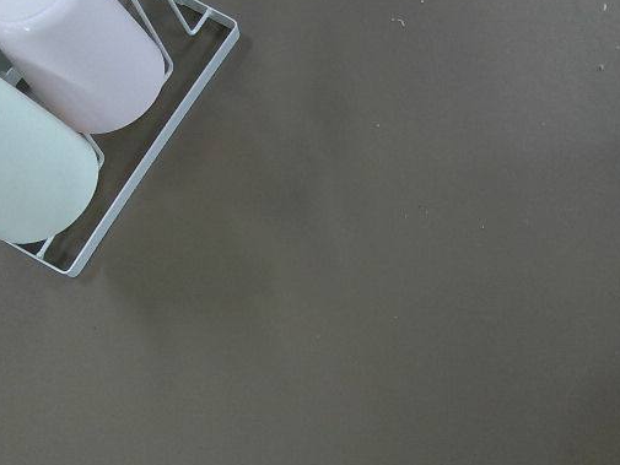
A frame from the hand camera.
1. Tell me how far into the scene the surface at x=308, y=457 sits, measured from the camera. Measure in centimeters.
37.0 centimeters.
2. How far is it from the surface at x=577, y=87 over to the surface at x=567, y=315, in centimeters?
Looks like 17.7 centimeters.
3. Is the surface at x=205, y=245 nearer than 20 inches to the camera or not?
Yes.
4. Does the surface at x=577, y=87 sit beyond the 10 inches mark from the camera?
Yes.
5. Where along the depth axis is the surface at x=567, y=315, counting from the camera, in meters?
It's roughly 0.391 meters from the lens.
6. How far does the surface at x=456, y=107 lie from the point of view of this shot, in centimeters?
Roughly 43.3 centimeters.
